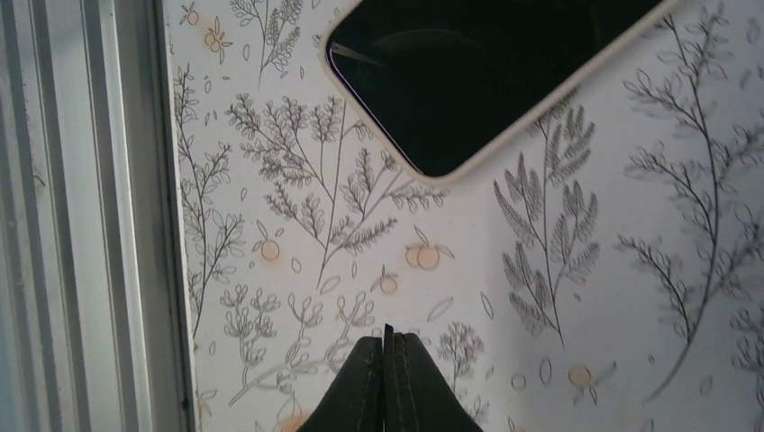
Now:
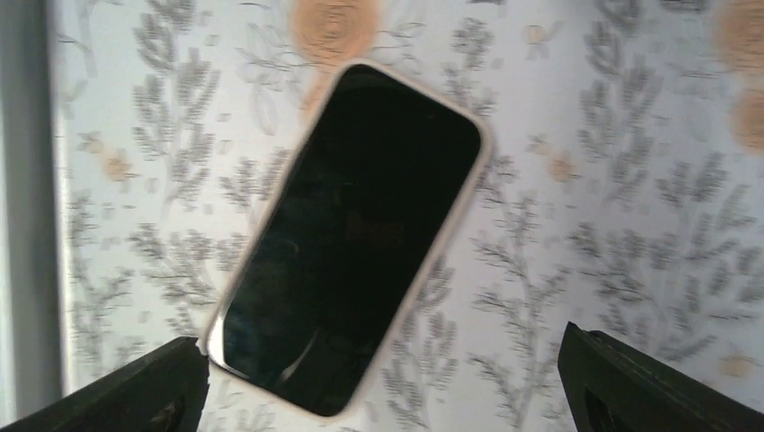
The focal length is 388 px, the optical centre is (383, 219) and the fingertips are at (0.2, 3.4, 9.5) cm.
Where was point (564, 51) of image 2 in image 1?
out of view
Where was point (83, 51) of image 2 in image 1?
out of view
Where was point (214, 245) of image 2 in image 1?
[308, 112]
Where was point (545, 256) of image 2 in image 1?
[739, 98]
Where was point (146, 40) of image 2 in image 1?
out of view
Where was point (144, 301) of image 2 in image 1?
[242, 178]
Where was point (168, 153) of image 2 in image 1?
[259, 15]
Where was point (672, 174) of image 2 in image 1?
out of view
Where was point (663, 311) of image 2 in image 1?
out of view
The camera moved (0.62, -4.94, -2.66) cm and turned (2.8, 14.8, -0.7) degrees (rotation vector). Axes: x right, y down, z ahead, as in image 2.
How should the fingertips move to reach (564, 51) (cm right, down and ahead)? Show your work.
Same point in image 1: out of view, so can't triangulate
Depth ≈ 17.7 cm
Right of the camera = (x − centre x) × depth ÷ focal length = (564 − 383) × 17.7 ÷ 388 = 8.3 cm
Down from the camera = (y − centre y) × depth ÷ focal length = (51 − 219) × 17.7 ÷ 388 = -7.7 cm
Offset = (right, down, depth) − fingertips = (8.3, -7.7, 17.7) − (0.2, 3.4, 9.5) = (8.1, -11.1, 8.2) cm
Between the fingers? no
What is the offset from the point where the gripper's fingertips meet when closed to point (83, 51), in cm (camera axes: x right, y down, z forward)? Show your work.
Same point in image 1: out of view, so can't triangulate
Depth ≈ 17.0 cm
Right of the camera ≈ -13.3 cm
Down from the camera ≈ -7.5 cm
Offset = (right, down, depth) − fingertips = (-13.3, -7.5, 17.0) − (0.2, 3.4, 9.5) = (-13.5, -10.9, 7.5) cm
Between the fingers? no
